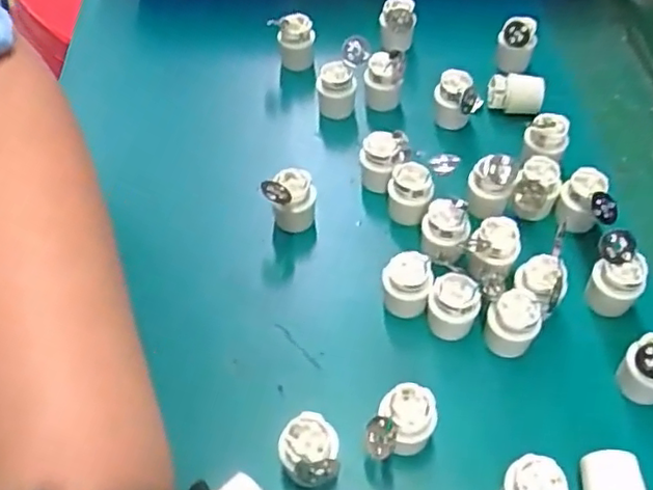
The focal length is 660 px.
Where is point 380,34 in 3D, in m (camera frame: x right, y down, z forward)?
(0.033, -0.127, 0.397)

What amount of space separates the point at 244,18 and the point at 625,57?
0.242m

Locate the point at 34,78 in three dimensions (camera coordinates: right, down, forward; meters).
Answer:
(-0.121, -0.069, 0.274)

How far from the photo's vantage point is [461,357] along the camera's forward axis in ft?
0.928

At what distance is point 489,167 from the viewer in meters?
0.308

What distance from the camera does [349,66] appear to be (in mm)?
348

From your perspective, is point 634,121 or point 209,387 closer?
point 209,387

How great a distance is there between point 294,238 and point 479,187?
0.301 ft

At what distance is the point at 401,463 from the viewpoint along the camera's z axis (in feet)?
0.849

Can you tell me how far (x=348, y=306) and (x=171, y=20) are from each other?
26.3 cm

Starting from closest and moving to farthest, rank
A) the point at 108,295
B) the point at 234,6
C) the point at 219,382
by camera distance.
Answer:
1. the point at 108,295
2. the point at 219,382
3. the point at 234,6

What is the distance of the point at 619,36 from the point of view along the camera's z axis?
0.422 meters

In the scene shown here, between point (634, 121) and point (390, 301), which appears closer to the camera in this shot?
point (390, 301)

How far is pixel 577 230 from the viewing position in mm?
318

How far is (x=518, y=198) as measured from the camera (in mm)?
309

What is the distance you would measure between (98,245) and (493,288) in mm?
161

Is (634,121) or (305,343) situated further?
(634,121)

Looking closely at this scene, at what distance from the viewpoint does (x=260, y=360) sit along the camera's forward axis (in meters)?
0.281

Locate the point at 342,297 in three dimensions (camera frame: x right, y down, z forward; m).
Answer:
(0.007, 0.024, 0.303)

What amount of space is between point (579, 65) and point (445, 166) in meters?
0.151

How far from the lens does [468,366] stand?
0.281 m

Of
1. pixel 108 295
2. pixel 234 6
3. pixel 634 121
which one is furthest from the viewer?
pixel 234 6
